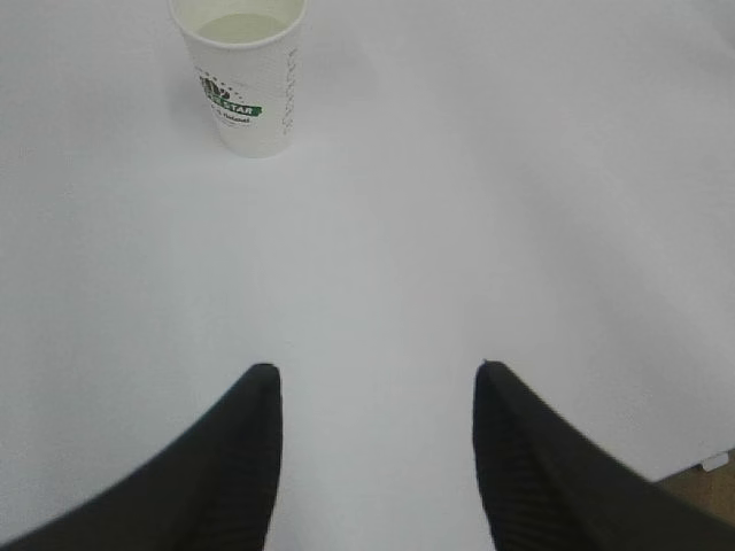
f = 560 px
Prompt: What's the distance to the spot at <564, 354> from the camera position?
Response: About 37.7 cm

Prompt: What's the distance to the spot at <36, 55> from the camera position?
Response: About 50.1 cm

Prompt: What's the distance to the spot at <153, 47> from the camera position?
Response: About 51.5 cm

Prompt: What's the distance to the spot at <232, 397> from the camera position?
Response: About 10.0 cm

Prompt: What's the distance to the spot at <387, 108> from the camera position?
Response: About 49.3 cm

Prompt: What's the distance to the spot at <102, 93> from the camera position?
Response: About 48.1 cm

